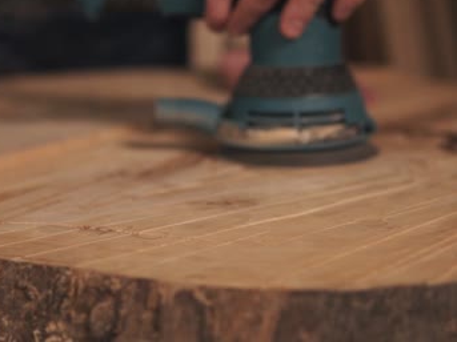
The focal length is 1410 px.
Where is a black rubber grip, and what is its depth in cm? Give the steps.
Position in the image: (295, 81)
Edges: (239, 84), (353, 80)
Apparent span = √((353 − 239)² + (84 − 80)²) = 114 px
Actual span ≈ 9.2 cm
Distance = focal length × actual span ÷ apparent span = 1410 × 9.2 ÷ 114 = 113.8 cm
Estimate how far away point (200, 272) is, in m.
0.88
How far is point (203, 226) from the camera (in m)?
0.97
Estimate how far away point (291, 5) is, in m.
1.10
